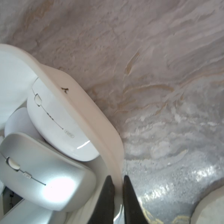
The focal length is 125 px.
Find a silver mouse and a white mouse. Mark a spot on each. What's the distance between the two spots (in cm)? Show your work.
Silver mouse: at (43, 170), depth ≈ 12.1 cm
White mouse: at (59, 124), depth ≈ 12.4 cm
Offset across the image ≈ 4.4 cm
Depth offset = 12.4 - 12.1 = 0.3 cm
Distance = sqrt(offset across the image^2 + depth offset^2) = sqrt(4.4^2 + 0.3^2) = 4.4 cm
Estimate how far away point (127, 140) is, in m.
0.148
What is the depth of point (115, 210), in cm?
8.0
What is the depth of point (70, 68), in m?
0.153
